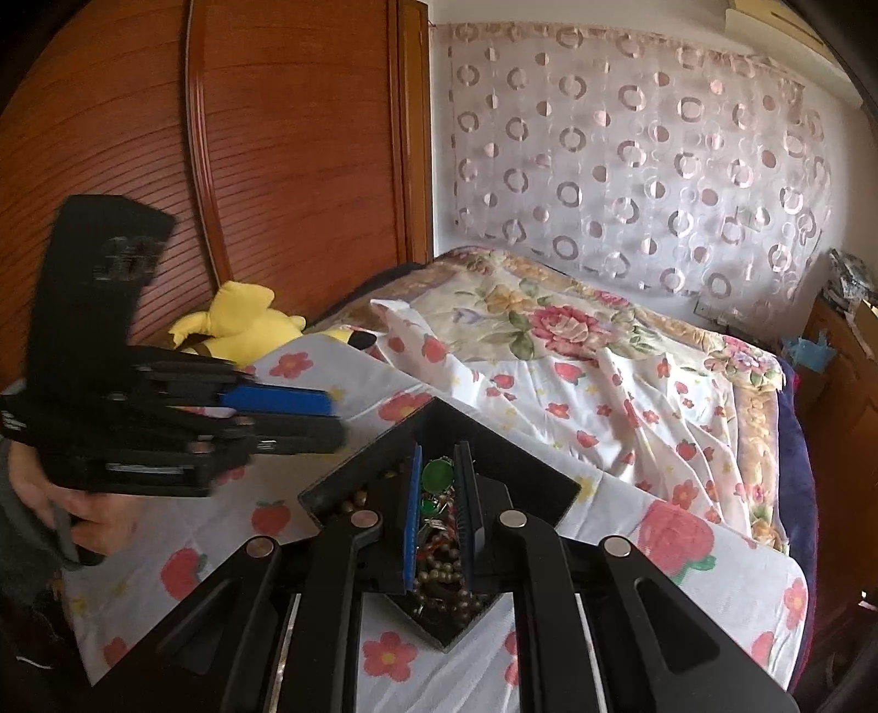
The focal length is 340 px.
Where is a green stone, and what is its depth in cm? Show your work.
Pixel: (437, 473)
Edges: (437, 458), (437, 494)
Size in pixels = 494 - 458 = 36 px
Physical size ≈ 1.3 cm
Depth = focal length * physical size / size in pixels = 340 * 1.3 / 36 = 12.3 cm
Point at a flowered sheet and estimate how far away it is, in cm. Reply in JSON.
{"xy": [630, 406], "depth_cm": 63.7}
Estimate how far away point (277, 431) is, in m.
0.130
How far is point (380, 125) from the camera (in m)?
0.904
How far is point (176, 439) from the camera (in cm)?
9.4
